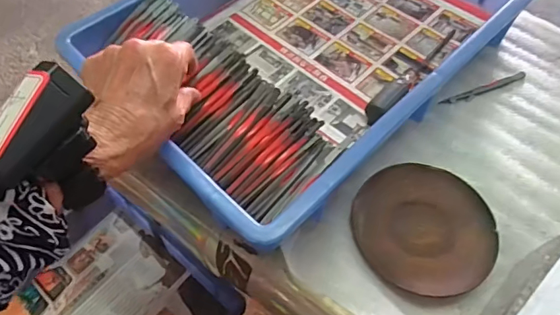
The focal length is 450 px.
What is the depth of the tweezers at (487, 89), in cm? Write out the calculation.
Edges: (439, 104), (526, 73)
True size across the line of sight ≈ 9.7 cm
Size in the image = √((526 − 439)² + (104 − 73)²) = 92 px
Distance = focal length × true size / size in the image = 450 × 9.7 / 92 = 47.4 cm
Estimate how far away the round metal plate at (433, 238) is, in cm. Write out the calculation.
Edges: (350, 227), (497, 227)
True size across the line of sight ≈ 12.4 cm
Size in the image = 497 − 350 = 147 px
Distance = focal length × true size / size in the image = 450 × 12.4 / 147 = 38.0 cm
